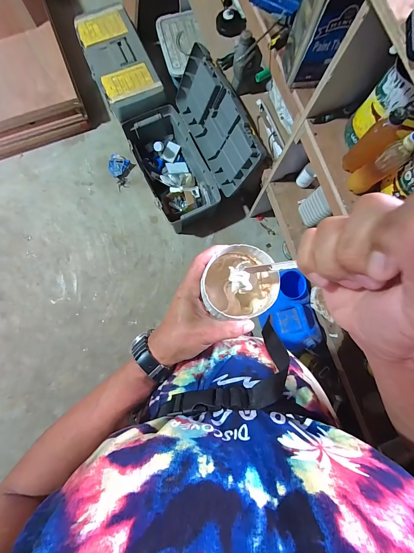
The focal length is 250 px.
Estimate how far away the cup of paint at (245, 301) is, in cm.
32.0
